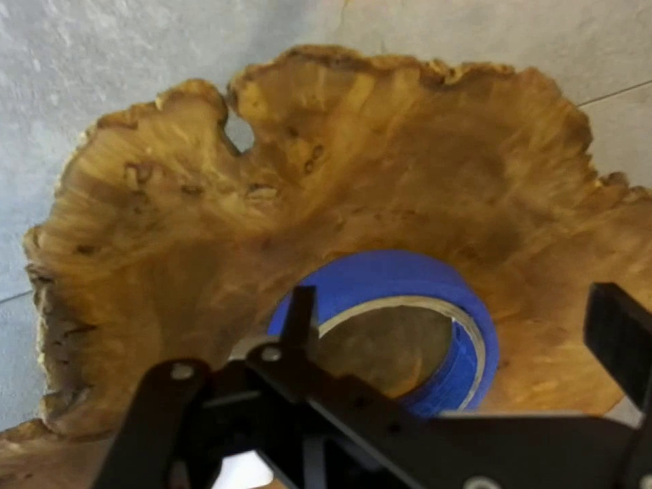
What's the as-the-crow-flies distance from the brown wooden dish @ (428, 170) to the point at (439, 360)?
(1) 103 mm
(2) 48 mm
1
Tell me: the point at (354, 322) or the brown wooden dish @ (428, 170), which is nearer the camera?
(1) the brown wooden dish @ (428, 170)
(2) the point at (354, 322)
1
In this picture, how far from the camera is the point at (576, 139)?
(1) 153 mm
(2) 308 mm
1
